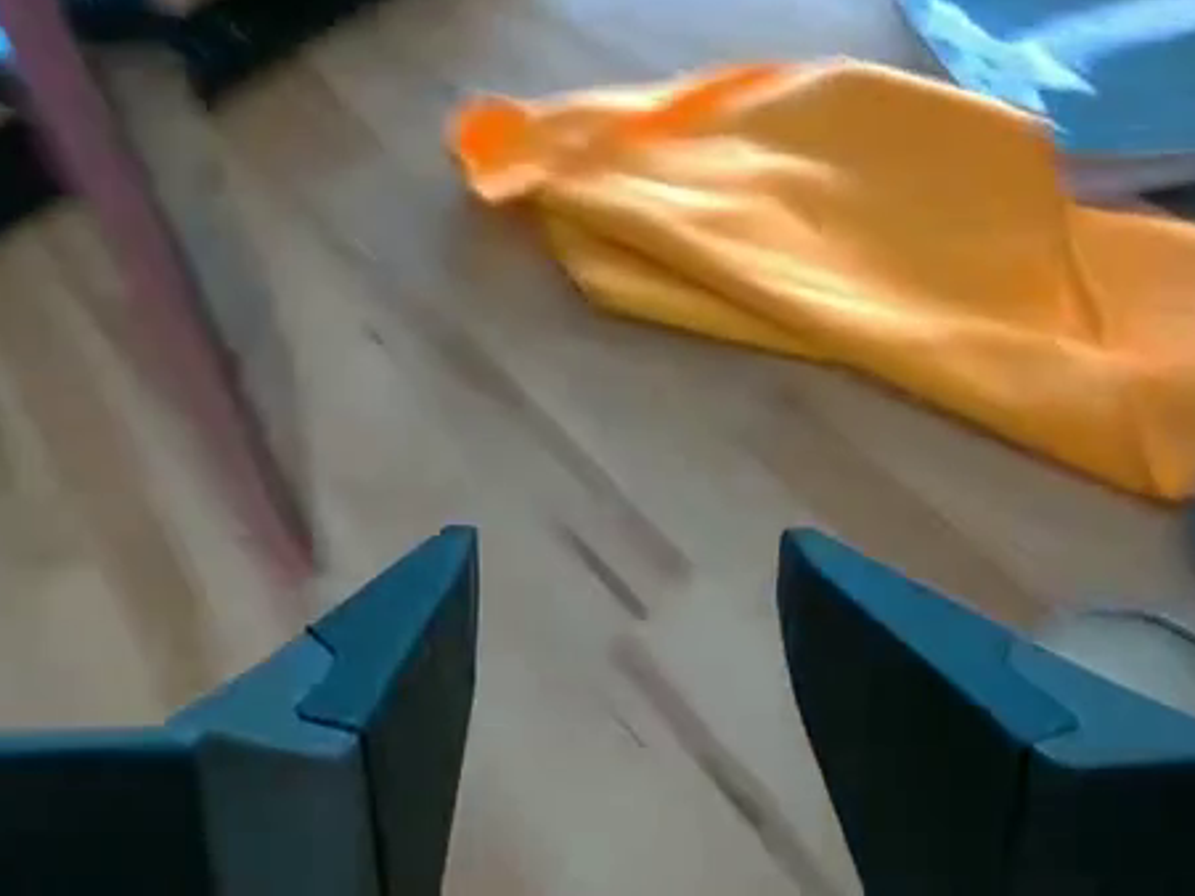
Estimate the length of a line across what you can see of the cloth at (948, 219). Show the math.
Real span ≈ 11.8 cm
Edge pixels: (890, 387), (990, 102)
Apparent span = sqrt((990 - 890)^2 + (387 - 102)^2) = 302 px
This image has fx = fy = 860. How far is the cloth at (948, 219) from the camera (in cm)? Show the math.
Distance = focal length * real span / apparent span = 860 * 11.8 / 302 = 33.6 cm
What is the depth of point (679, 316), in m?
0.347
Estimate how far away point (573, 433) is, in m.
0.339
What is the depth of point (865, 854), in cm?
8.3
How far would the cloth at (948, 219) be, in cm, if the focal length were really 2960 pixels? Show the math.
Distance = focal length * real span / apparent span = 2960 * 11.8 / 302 = 115.7 cm
